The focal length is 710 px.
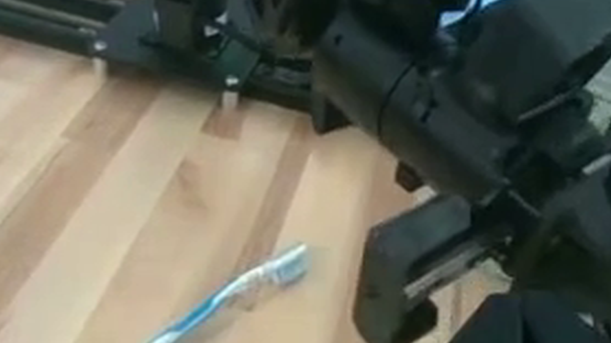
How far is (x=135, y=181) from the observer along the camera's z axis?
1.764ft

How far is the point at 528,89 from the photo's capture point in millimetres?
245

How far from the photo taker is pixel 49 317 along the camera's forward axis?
17.52 inches

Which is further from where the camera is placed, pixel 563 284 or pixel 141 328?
pixel 141 328

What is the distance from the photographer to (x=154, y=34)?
2.080 ft

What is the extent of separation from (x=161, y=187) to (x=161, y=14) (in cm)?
15.9

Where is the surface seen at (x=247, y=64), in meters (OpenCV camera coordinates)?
(-0.045, -0.089, 0.621)

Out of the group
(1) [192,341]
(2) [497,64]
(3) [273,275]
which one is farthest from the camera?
(3) [273,275]

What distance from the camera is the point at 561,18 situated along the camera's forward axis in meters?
0.230

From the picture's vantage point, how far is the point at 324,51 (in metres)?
0.329

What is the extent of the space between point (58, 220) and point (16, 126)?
4.05 inches

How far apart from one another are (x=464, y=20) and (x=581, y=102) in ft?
0.207

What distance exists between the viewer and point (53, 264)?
1.558 feet

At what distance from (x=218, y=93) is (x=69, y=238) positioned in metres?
0.190

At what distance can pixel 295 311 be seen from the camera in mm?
464

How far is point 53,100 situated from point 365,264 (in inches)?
16.92

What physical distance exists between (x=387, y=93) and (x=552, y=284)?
104 mm

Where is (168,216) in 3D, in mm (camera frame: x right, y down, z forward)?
(-90, 31, 515)

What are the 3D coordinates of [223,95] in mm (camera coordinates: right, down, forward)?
(-64, -62, 615)

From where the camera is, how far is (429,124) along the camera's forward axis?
28.2 centimetres

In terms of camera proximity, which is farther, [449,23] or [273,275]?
[273,275]

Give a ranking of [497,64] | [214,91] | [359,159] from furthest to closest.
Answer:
1. [214,91]
2. [359,159]
3. [497,64]

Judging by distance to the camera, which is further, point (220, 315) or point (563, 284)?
point (220, 315)
